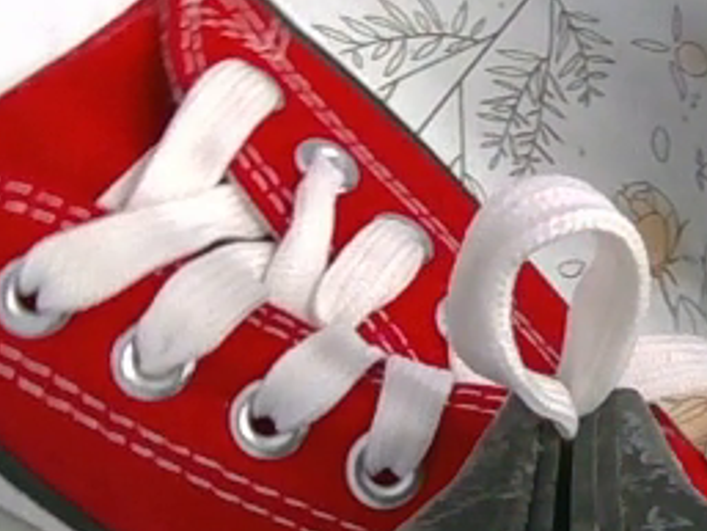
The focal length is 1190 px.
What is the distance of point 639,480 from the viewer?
10.3cm

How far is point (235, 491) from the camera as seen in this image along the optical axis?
0.509ft

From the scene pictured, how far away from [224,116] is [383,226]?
2.7cm

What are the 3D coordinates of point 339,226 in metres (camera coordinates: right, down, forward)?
(-0.001, -0.005, 0.171)

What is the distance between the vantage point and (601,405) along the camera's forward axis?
127 mm

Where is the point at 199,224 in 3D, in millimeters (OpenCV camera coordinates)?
(-19, -5, 164)

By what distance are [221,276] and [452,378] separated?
0.033m

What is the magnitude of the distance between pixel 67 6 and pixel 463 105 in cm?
9.1

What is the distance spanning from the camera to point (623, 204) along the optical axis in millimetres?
247

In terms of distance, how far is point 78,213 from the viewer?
0.162 metres

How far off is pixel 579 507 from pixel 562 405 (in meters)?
0.025

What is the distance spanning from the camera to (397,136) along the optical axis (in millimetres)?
192

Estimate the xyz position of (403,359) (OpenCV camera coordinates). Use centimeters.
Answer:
(0.7, 1.2, 16.0)

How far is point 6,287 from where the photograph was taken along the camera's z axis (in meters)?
0.155

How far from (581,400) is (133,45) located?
87 mm

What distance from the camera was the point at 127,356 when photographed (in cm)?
15.6

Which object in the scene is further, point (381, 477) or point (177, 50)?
point (177, 50)

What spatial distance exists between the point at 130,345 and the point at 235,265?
17 millimetres

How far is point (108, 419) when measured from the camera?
0.156 meters

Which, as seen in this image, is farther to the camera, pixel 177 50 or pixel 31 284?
pixel 177 50
